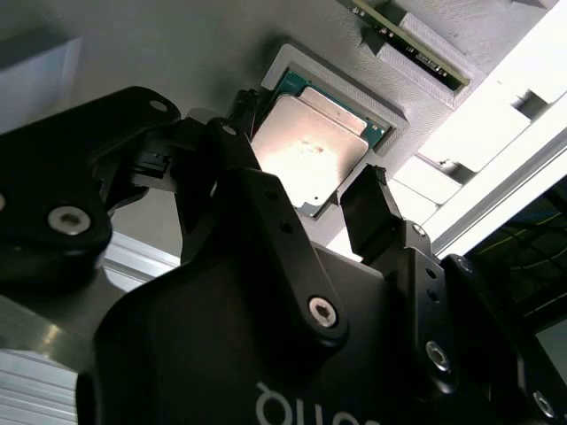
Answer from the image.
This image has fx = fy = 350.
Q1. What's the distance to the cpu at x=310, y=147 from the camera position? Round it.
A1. About 0.14m.

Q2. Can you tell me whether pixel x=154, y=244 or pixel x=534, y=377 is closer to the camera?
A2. Looks like pixel x=534, y=377.

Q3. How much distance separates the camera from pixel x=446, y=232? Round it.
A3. About 0.19m from the camera.

